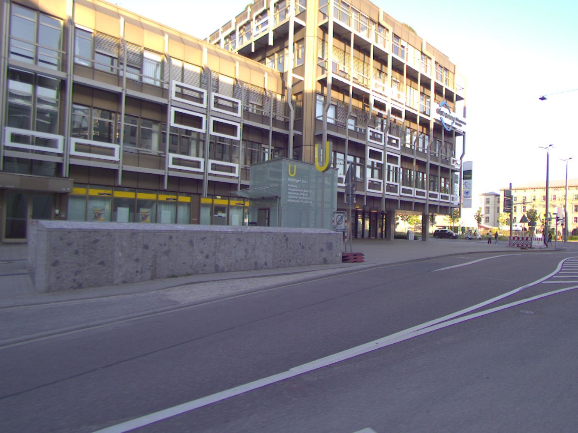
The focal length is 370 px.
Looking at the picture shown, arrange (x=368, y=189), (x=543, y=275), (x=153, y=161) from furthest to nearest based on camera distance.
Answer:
(x=368, y=189) > (x=153, y=161) > (x=543, y=275)

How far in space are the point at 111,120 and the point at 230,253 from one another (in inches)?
597

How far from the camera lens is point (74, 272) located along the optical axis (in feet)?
26.2

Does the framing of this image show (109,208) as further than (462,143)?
No

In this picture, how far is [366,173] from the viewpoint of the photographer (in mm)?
33079

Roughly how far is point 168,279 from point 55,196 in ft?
46.7

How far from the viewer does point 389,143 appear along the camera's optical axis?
3265 cm

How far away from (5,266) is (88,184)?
10.5 meters

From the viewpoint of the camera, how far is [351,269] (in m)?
10.7

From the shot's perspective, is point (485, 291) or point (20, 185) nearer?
point (485, 291)

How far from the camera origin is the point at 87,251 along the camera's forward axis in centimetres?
813

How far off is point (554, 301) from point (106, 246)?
9.04 metres

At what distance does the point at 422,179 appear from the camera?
39558 millimetres

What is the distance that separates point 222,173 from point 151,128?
517cm

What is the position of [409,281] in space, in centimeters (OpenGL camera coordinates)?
(287, -148, -862)

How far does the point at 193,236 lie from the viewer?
9.50 m

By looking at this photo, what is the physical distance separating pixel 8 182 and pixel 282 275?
1472cm

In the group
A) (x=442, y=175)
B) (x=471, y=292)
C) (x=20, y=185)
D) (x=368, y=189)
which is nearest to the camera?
(x=471, y=292)

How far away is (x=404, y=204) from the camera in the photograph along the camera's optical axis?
36406 millimetres

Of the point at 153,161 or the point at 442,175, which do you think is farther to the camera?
the point at 442,175

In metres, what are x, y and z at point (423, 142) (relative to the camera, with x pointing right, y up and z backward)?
(14.75, 7.76, -39.70)

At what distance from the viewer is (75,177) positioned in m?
20.0

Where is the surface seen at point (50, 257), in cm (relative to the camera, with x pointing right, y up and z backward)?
(-478, -79, -771)
